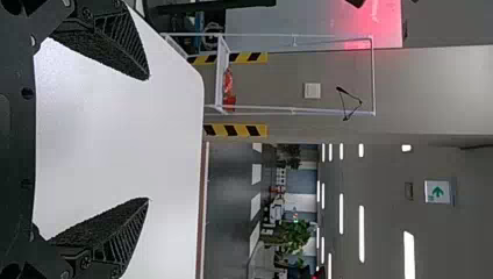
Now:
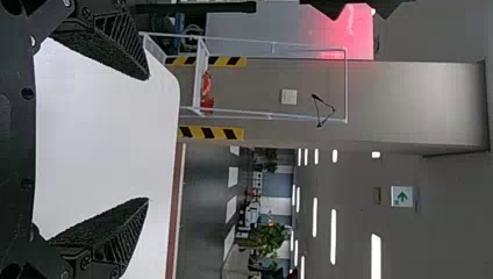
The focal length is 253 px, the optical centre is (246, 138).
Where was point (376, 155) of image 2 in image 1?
[406, 148]
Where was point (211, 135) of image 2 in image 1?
[234, 132]
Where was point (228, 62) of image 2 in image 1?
[249, 58]
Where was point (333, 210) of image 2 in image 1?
[360, 207]
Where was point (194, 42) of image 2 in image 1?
[215, 40]
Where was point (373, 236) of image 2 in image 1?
[406, 233]
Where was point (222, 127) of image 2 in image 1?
[245, 124]
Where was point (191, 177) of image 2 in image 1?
[215, 175]
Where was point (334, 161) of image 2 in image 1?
[360, 155]
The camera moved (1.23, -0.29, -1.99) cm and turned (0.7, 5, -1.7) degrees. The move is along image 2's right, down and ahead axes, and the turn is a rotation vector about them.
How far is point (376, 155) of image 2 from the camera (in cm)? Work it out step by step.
Same point in image 1: (406, 148)
Lens distortion: small
Corrected for the turn = (406, 148) rotated by (-0.7, -5, 1.7) degrees = (376, 155)
Disparity in x = 376 - 376 = 0 px, too small to triangulate
Depth by eye ≈ 395.0 cm
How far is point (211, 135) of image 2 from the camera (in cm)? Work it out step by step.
Same point in image 1: (234, 132)
Lens distortion: small
Corrected for the turn = (234, 132) rotated by (-0.7, -5, 1.7) degrees = (212, 134)
Disparity in x = 212 - 211 = 1 px, too small to triangulate
Depth by eye ≈ 213.6 cm
